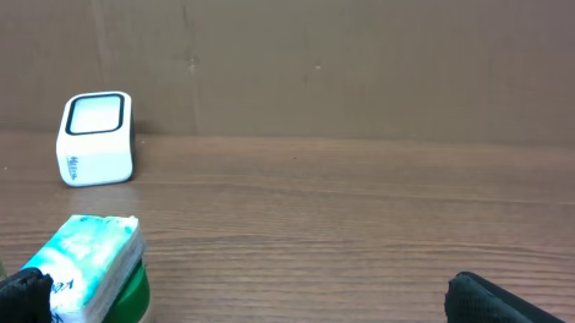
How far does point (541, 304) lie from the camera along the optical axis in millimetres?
342

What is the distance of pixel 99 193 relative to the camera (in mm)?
479

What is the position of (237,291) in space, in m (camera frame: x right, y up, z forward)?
(-0.043, -0.112, 0.344)

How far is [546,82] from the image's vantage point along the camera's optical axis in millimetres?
576

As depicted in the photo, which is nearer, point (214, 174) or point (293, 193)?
point (293, 193)

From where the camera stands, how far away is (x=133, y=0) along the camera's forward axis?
554 mm

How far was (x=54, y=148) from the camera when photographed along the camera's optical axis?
23.36 inches

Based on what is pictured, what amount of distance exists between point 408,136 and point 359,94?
10.3 cm

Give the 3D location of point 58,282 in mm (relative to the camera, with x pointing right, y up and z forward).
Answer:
(-119, -63, 199)

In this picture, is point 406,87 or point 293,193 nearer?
point 293,193

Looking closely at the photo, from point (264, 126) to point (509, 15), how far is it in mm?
371

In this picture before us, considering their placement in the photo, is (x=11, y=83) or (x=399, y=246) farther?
(x=11, y=83)

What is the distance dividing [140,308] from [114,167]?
29.1cm

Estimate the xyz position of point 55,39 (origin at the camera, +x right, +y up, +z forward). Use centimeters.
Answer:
(-36.5, 19.2, 59.0)

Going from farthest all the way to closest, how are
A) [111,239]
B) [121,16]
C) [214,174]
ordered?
1. [121,16]
2. [214,174]
3. [111,239]

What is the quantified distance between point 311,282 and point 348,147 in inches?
11.32

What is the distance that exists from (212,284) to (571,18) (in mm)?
559

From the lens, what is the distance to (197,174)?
52.7 cm

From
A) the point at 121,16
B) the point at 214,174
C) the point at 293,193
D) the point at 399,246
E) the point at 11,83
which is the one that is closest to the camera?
the point at 399,246

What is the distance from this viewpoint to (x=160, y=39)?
58.0cm

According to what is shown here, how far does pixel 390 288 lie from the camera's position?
13.89 inches

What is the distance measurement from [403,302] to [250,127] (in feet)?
1.24

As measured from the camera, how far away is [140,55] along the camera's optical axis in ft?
1.95
